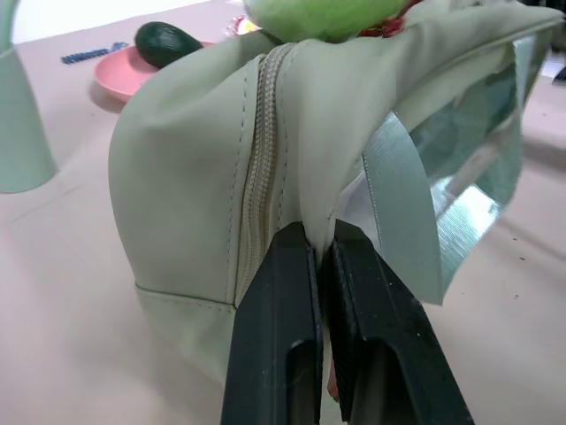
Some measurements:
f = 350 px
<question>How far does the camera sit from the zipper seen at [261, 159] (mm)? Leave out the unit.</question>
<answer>99</answer>
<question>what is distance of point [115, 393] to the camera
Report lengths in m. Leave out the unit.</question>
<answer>0.174</answer>
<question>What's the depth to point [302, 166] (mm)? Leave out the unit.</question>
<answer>90</answer>
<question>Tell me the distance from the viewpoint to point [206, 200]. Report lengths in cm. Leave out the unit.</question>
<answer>10.9</answer>
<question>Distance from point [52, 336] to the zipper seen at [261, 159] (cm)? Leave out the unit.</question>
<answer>17.9</answer>
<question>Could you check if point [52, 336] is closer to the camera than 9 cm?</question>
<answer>No.</answer>
